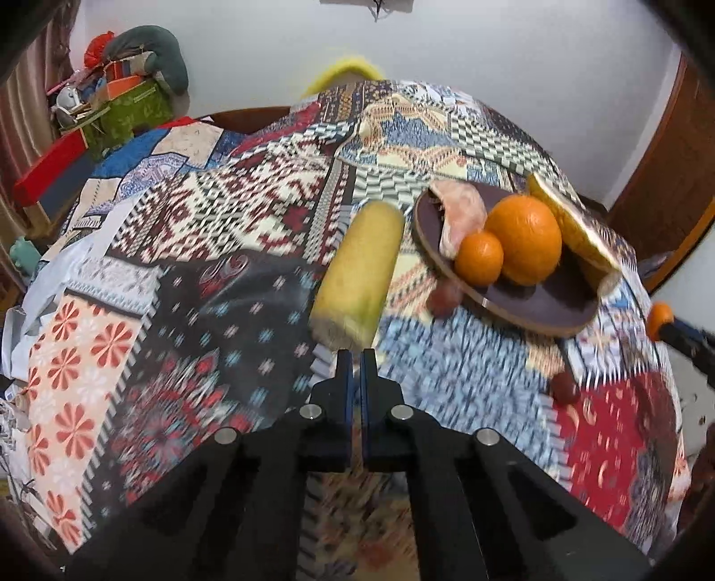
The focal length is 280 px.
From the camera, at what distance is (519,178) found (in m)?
0.338

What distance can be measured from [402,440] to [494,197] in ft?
0.900

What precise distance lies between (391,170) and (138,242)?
29.1 cm

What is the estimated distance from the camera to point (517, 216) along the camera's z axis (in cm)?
15.9

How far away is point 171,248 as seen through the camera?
0.601 feet

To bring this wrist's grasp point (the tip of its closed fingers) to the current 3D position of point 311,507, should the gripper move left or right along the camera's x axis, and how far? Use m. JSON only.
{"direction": "left", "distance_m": 0.020}

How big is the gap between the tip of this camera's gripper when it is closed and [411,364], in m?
0.035

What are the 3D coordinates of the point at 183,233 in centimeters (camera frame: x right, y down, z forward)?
(-14.4, -4.5, 19.0)

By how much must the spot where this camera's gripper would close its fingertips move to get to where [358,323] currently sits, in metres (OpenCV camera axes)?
(0.000, -0.018, 0.001)

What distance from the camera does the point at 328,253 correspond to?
183mm

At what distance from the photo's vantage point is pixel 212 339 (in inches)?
5.15

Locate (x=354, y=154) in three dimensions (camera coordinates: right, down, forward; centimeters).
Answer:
(-0.5, -17.5, 33.2)

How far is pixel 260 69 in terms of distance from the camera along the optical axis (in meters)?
0.977

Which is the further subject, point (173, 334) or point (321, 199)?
point (321, 199)

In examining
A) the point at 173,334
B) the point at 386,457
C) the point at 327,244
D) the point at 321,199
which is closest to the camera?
the point at 386,457

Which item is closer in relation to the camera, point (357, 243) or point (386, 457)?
point (386, 457)

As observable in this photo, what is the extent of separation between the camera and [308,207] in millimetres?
215

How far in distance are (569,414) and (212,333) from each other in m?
0.227

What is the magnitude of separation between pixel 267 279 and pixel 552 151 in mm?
1944

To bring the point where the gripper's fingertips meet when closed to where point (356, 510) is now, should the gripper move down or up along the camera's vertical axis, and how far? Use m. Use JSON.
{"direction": "down", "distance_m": 0.061}

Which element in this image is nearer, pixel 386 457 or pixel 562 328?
pixel 386 457

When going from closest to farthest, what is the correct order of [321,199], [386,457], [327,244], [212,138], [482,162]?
[386,457] → [327,244] → [321,199] → [482,162] → [212,138]

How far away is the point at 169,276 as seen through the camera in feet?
0.564

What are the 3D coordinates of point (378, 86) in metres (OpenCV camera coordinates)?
(0.042, -0.426, 0.466)

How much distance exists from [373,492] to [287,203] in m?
0.201

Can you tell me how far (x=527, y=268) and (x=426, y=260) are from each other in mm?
74

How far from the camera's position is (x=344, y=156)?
0.319m
